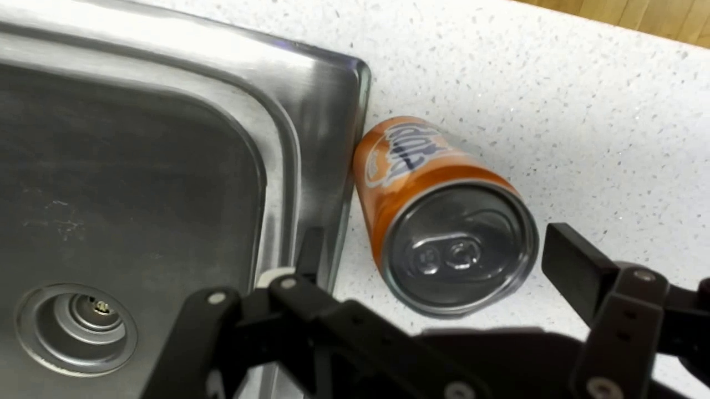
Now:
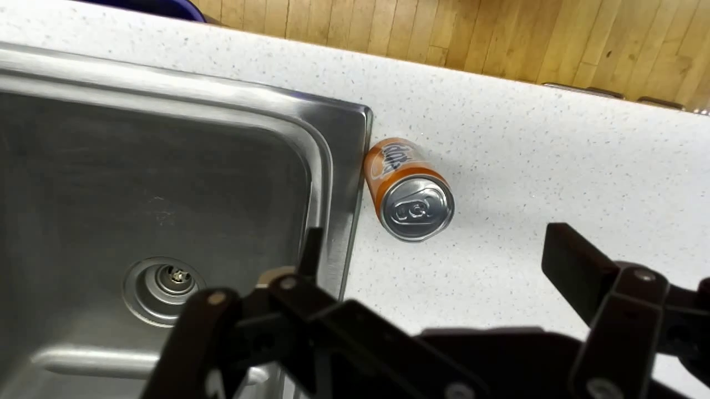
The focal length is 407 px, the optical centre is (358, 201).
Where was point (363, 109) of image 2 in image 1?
[355, 65]
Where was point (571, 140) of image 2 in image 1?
[691, 131]
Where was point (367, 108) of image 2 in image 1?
[361, 64]
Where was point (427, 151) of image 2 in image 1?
[460, 141]
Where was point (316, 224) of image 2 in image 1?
[274, 254]
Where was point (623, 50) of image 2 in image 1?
hidden
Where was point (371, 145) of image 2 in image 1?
[367, 128]
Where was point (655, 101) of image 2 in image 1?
hidden
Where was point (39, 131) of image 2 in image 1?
out of view
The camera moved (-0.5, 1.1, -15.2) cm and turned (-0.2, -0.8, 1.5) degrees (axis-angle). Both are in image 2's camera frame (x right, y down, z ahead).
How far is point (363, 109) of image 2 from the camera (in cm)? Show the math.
Match in image 1: (355, 65)
Lens distortion: small
With the camera's turn undone = (355, 65) rotated by (0.2, 0.8, -1.5) degrees = (357, 63)
Shift in y = 63 − 109 = -46 px
Pixels from centre = 63 − 201 = -138 px
Depth = (focal length × move down − pixels from centre × move ahead) ÷ shift = (407 × 1.1 − (-138) × (-15.2)) ÷ (-46) = (447.7 − 2097.6) ÷ (-46) = -1649.9 ÷ (-46) = 35.9 cm
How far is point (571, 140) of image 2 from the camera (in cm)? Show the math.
Match in image 1: (691, 131)
Lens distortion: small
With the camera's turn undone = (691, 131) rotated by (0.2, 0.8, -1.5) degrees = (699, 120)
Shift in x = 699 − 571 = 128 px
Pixels from centre = 699 − 358 = 341 px
Depth = (focal length × move right − pixels from centre × move ahead) ÷ shift = (407 × (-0.5) − 341 × (-15.2)) ÷ 128 = (-203.5 − (-5183.2)) ÷ 128 = 4979.7 ÷ 128 = 38.9 cm
